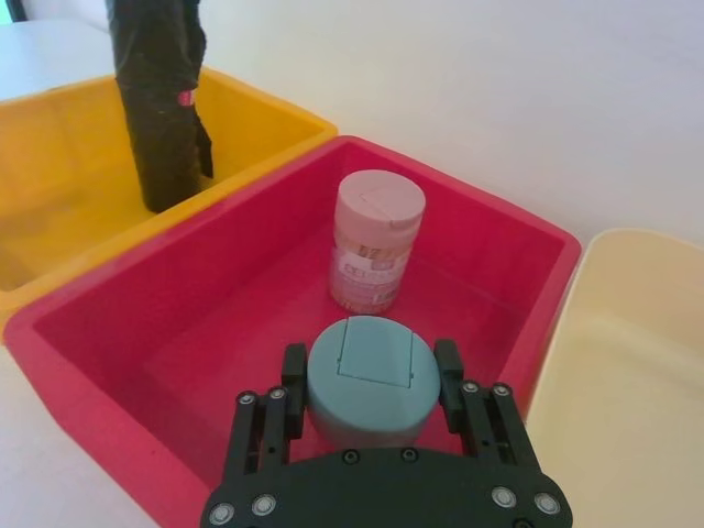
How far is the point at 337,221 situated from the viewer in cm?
24.8

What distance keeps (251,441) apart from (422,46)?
0.332 m

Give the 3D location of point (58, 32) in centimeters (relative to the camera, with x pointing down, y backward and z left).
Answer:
(-30.8, -56.9, 39.2)

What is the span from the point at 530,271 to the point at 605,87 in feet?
0.461

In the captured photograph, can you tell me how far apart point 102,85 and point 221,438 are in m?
0.282

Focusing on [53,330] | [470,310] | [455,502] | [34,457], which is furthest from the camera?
[470,310]

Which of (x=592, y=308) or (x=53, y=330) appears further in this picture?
(x=592, y=308)

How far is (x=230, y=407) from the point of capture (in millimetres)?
227

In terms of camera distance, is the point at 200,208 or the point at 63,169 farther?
the point at 63,169

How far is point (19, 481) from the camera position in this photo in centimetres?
19.2

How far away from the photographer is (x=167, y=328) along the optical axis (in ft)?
0.786

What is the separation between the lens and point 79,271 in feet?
0.620

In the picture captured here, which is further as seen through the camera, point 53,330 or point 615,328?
point 615,328

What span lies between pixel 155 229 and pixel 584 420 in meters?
0.263

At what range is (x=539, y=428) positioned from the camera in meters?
0.246

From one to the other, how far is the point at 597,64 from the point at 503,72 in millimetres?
65

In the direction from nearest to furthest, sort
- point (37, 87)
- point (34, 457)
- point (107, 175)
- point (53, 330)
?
1. point (53, 330)
2. point (34, 457)
3. point (107, 175)
4. point (37, 87)

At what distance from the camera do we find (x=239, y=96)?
1.170 feet

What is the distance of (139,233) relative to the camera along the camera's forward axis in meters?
0.211

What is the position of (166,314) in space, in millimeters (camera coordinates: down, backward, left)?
(27, -233, 101)

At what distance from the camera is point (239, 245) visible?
260 mm

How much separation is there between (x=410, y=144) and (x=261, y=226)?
198 millimetres

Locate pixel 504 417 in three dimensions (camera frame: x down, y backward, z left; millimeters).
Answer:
(50, -139, -49)
